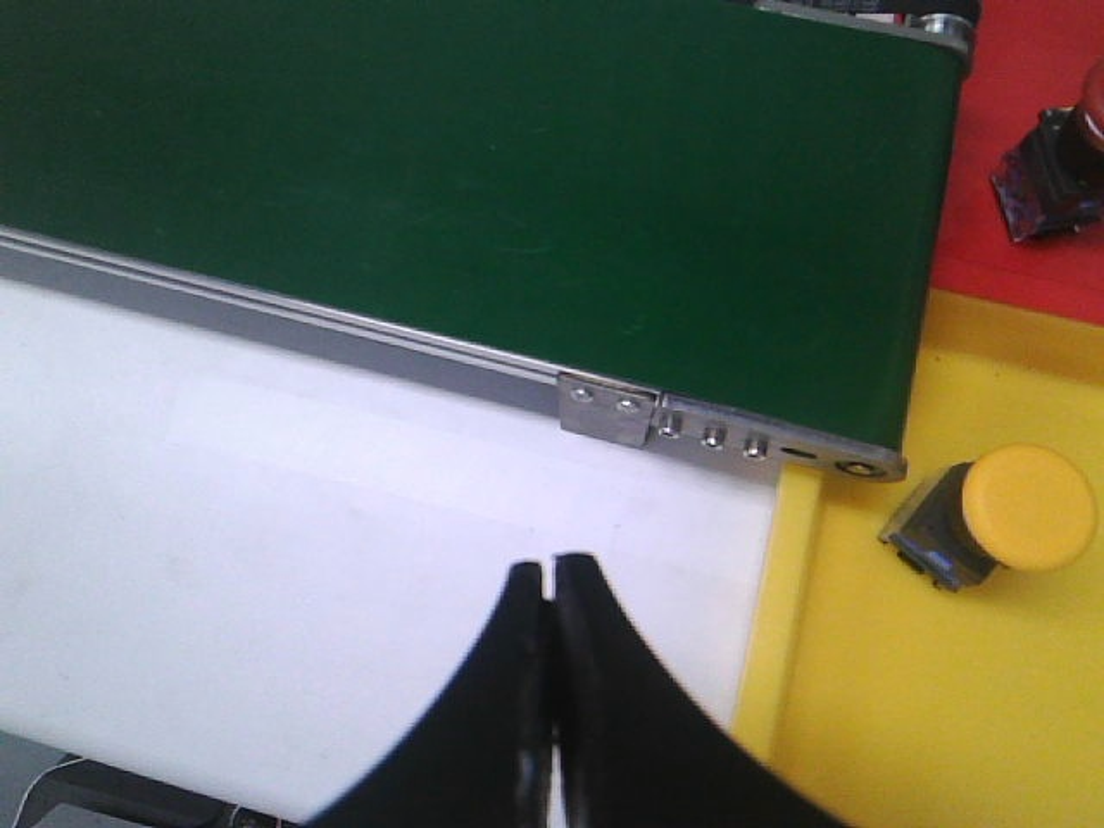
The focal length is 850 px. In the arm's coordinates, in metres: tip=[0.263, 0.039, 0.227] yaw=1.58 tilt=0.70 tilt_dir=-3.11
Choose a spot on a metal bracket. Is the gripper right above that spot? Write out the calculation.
Metal bracket: at (604, 409)
Spot straight below the gripper: (576, 671)
Gap right in the picture ≈ 0.013 m
Gap up in the picture ≈ 0.085 m
Picture right, in the arm's axes = (cos(yaw), sin(yaw)) = (cos(1.58), sin(1.58)) = (-0.009, 1.000)
Picture up, in the arm's axes = (-sin(yaw), cos(yaw)) = (-1.000, -0.009)
Move = gap right * picture right + gap up * picture up = 0.013 * (-0.009, 1.000) + 0.085 * (-1.000, -0.009) = (-0.085, 0.012) m
Goal = tip + move = (0.263, 0.039) + (-0.085, 0.012) = (0.178, 0.051) m
Length of the move = sqrt((-0.085)^2 + 0.012^2) = 0.086 m
Lined up (within 0.02 m)? 0.086 >= 0.02, so no
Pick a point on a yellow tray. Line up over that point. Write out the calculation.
Yellow tray: at (909, 702)
Spot straight below the gripper: (576, 671)
Gap right in the picture ≈ 0.119 m
Gap up in the picture ≈ -0.012 m
Picture right, in the arm's axes = (cos(yaw), sin(yaw)) = (cos(1.58), sin(1.58)) = (-0.009, 1.000)
Picture up, in the arm's axes = (-sin(yaw), cos(yaw)) = (-1.000, -0.009)
Move = gap right * picture right + gap up * picture up = 0.119 * (-0.009, 1.000) + (-0.012) * (-1.000, -0.009) = (0.011, 0.119) m
Goal = tip + move = (0.263, 0.039) + (0.011, 0.119) = (0.274, 0.158) m
Length of the move = sqrt(0.011^2 + 0.119^2) = 0.120 m
Already lined up (within 0.02 m)? 0.120 >= 0.02, so no
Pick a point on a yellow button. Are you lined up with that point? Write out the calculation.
Yellow button: at (1028, 508)
Spot straight below the gripper: (576, 671)
Gap right in the picture ≈ 0.135 m
Gap up in the picture ≈ 0.043 m
Picture right, in the arm's axes = (cos(yaw), sin(yaw)) = (cos(1.58), sin(1.58)) = (-0.009, 1.000)
Picture up, in the arm's axes = (-sin(yaw), cos(yaw)) = (-1.000, -0.009)
Move = gap right * picture right + gap up * picture up = 0.135 * (-0.009, 1.000) + 0.043 * (-1.000, -0.009) = (-0.044, 0.135) m
Goal = tip + move = (0.263, 0.039) + (-0.044, 0.135) = (0.219, 0.174) m
Length of the move = sqrt((-0.044)^2 + 0.135^2) = 0.142 m
Lined up (within 0.02 m)? 0.142 >= 0.02, so no
